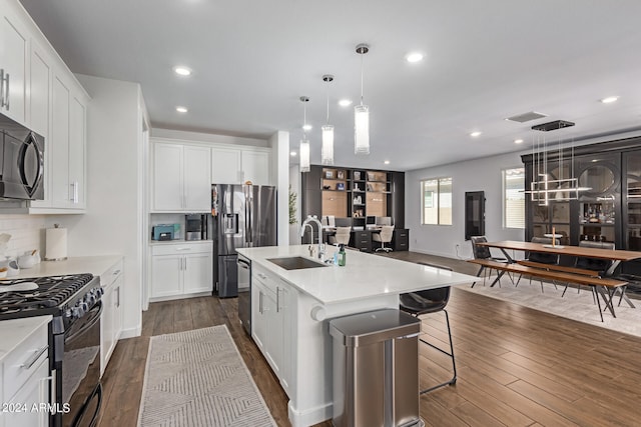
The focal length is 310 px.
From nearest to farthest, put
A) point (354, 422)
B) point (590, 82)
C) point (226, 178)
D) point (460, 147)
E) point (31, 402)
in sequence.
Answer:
1. point (31, 402)
2. point (354, 422)
3. point (590, 82)
4. point (226, 178)
5. point (460, 147)

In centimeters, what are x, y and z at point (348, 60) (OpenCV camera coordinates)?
(25, -140, 285)

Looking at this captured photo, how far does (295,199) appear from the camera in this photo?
9.12m

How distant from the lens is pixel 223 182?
16.7 feet

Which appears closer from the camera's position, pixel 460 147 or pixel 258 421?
pixel 258 421

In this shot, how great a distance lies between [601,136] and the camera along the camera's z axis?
18.8 ft

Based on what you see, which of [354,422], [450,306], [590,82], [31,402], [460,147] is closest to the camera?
[31,402]

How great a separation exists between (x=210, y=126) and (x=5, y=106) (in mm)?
3522

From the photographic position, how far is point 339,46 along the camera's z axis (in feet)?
8.54

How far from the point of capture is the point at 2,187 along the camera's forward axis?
60.0 inches

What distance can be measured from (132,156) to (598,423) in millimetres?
4399

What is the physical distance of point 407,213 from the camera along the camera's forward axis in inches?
420

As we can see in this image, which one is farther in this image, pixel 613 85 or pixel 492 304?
pixel 492 304

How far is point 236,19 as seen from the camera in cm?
226

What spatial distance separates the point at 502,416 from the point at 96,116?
14.2 feet

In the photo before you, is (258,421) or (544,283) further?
(544,283)

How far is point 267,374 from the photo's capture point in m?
2.55

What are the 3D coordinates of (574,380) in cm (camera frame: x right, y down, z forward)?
(200, 132, 245)

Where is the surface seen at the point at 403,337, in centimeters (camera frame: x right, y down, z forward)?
(49, 73, 184)

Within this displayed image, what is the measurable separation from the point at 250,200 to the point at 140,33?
277cm

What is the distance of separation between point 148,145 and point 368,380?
444cm

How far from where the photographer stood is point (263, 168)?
5.37 metres

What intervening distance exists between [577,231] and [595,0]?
519cm
